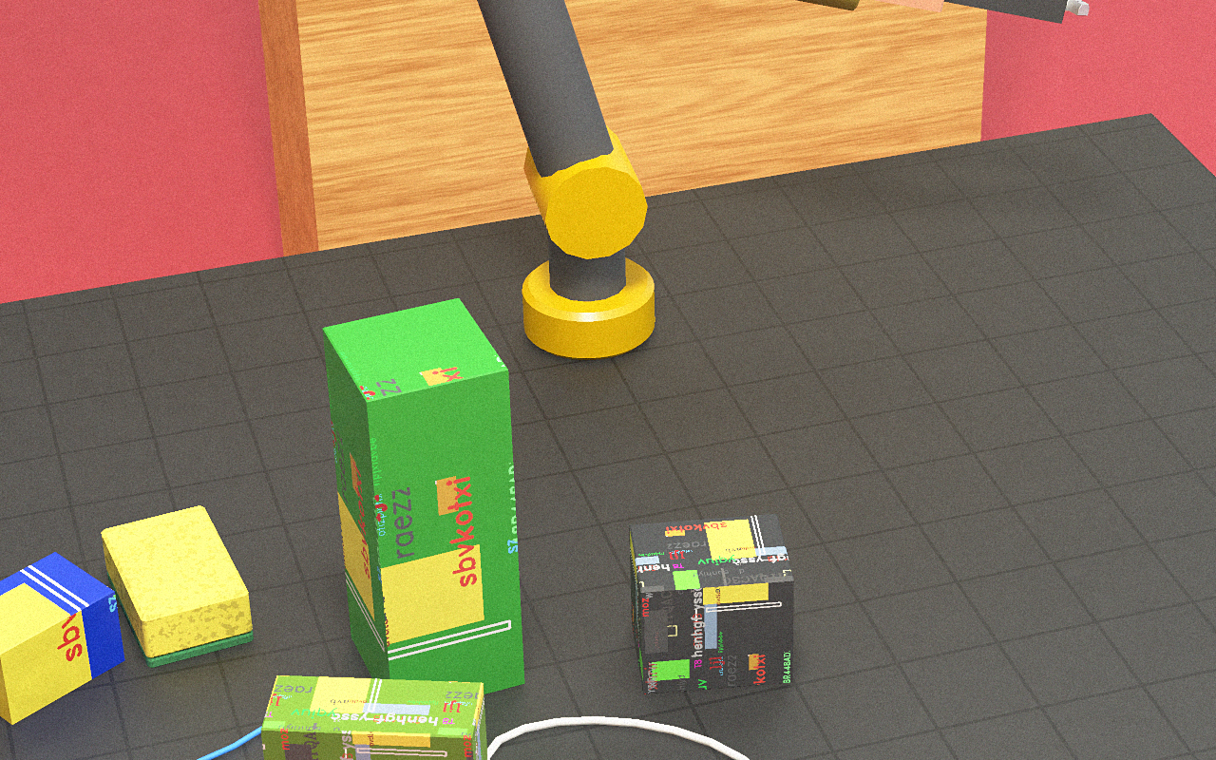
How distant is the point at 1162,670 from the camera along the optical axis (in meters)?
1.518

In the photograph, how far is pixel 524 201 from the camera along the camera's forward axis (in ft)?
9.291

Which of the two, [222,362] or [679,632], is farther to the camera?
[222,362]

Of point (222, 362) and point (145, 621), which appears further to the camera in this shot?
point (222, 362)

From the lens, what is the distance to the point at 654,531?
4.984 ft

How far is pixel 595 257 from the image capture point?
1.759m

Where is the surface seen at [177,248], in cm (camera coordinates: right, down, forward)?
(-49.2, -15.0, 325.2)

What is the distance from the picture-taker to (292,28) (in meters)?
2.706

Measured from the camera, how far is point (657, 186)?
2867mm

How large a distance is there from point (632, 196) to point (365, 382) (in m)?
0.378

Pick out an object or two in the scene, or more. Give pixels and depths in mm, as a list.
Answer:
- box (427, 496): 1435 mm

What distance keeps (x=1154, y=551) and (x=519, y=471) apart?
1.225 feet

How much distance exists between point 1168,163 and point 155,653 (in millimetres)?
838

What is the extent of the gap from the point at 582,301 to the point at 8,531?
1.259 ft

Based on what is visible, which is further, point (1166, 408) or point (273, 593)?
point (1166, 408)

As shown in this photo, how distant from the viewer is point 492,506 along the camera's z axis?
145.4cm

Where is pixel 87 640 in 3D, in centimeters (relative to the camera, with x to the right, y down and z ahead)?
(-27.8, 13.9, 152.1)

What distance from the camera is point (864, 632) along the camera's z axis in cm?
155.3
